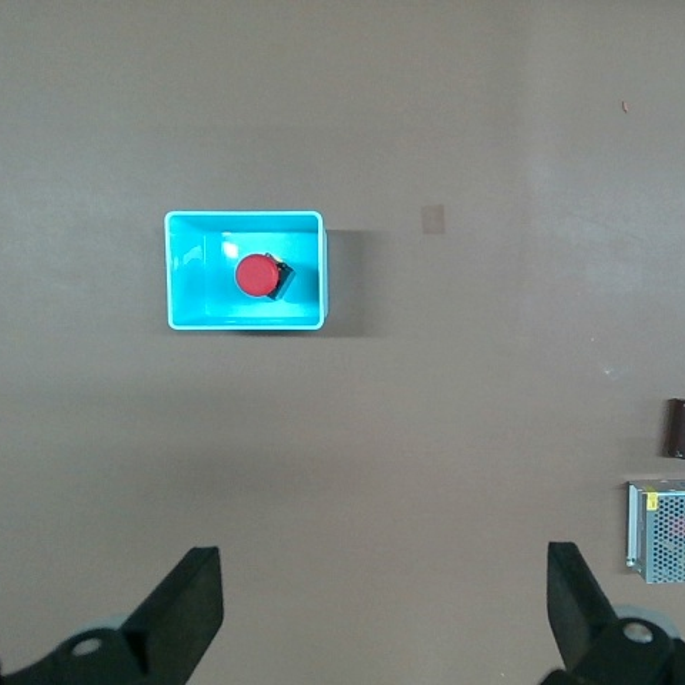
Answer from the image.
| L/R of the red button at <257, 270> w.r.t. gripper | Left. |
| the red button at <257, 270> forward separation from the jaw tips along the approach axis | 34.8 cm. |
